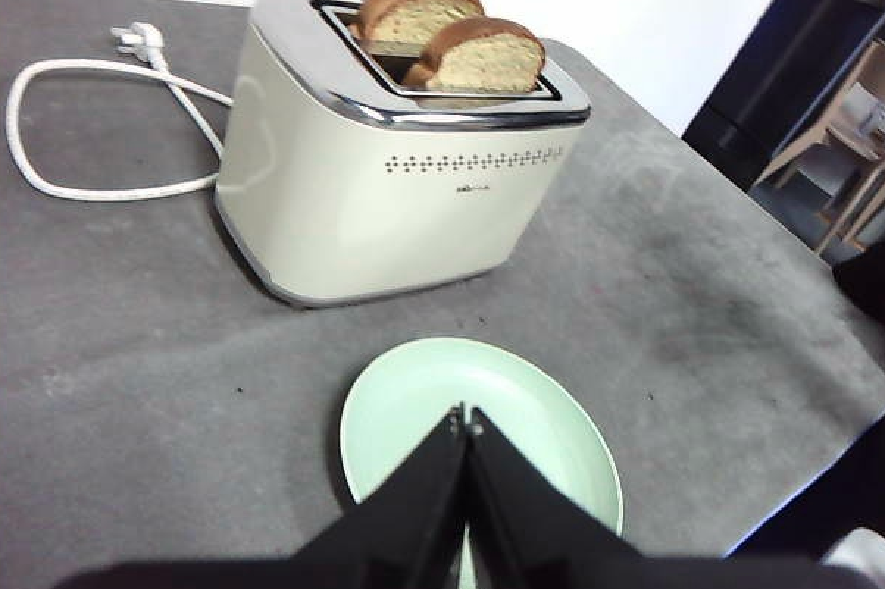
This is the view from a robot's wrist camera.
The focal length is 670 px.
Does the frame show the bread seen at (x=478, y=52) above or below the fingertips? Above.
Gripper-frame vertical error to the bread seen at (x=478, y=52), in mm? 68 millimetres up.
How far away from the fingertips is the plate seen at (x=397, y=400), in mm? About 337 millimetres.
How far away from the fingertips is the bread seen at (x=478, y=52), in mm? About 348 millimetres.
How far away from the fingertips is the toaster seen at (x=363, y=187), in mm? About 308 millimetres.
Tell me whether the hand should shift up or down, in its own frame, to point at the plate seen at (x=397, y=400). Down.
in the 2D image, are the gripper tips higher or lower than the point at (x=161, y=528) Higher.
